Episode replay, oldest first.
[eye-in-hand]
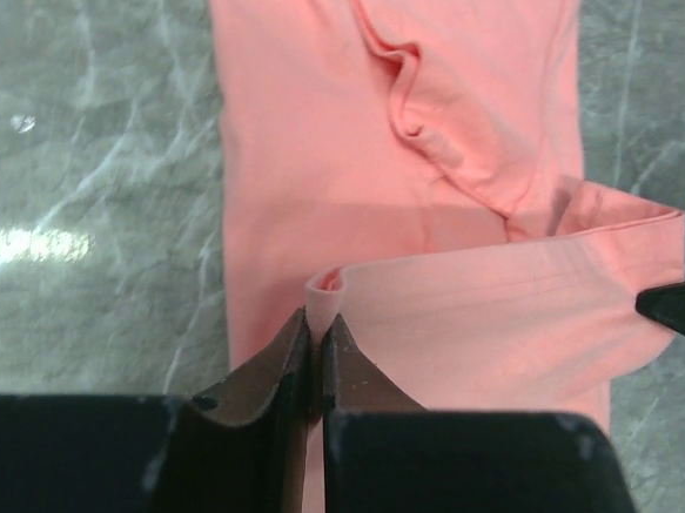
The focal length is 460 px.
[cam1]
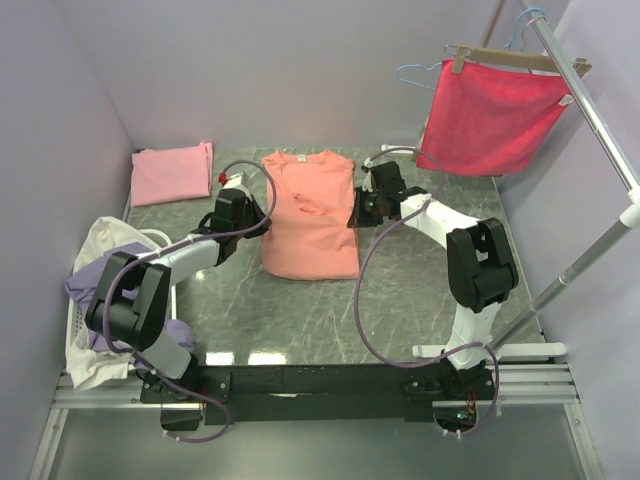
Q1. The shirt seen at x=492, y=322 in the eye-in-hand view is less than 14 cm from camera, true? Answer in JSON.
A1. {"answer": false}

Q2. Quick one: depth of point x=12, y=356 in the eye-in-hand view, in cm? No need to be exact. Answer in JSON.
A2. {"answer_cm": 17}

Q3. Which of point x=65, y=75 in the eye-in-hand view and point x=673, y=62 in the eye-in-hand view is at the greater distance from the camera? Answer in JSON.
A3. {"answer": "point x=673, y=62 in the eye-in-hand view"}

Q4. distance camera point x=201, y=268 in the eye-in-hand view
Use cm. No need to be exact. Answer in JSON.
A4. {"answer_cm": 21}

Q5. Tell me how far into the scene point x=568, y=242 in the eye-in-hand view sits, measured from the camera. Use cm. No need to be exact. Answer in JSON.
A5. {"answer_cm": 24}

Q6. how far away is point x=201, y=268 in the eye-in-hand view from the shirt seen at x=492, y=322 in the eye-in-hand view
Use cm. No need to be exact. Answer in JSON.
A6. {"answer_cm": 14}

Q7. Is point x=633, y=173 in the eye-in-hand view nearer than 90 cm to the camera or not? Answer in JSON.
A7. {"answer": true}

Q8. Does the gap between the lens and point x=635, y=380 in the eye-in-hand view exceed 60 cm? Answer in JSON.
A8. {"answer": false}

